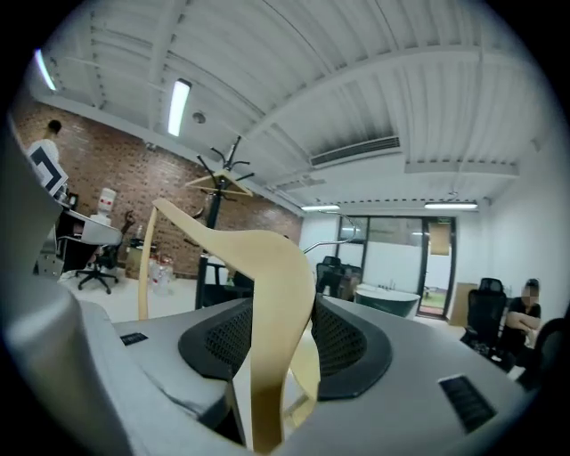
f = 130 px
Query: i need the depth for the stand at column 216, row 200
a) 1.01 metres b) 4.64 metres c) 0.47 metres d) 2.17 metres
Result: a
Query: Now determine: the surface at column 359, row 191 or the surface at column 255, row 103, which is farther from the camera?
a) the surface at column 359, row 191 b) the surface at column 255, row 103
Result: a
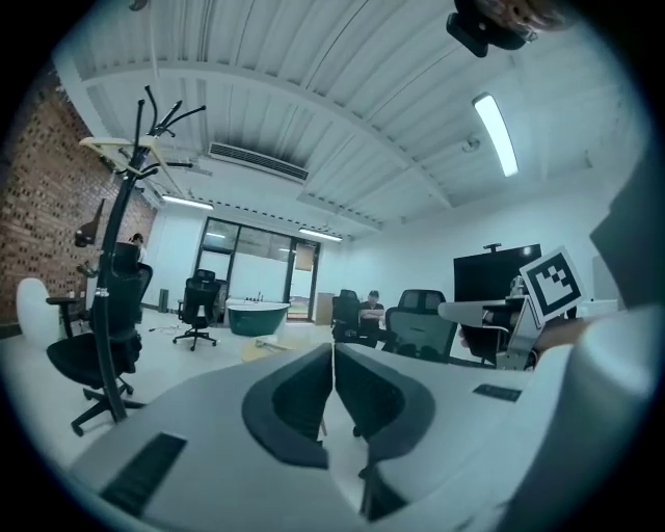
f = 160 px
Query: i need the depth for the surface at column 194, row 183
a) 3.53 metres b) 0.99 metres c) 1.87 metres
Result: a
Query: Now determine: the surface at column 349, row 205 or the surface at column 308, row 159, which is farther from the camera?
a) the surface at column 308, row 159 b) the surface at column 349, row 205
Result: b
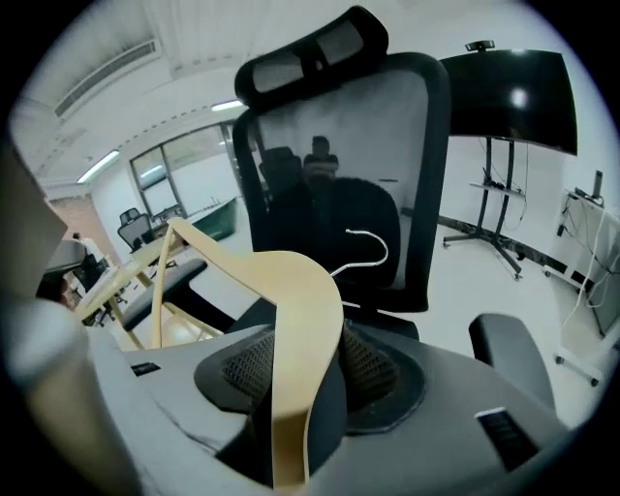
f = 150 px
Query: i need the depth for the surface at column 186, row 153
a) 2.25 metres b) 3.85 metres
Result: b
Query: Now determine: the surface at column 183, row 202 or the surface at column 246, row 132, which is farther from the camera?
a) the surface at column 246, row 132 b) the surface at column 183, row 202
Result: b
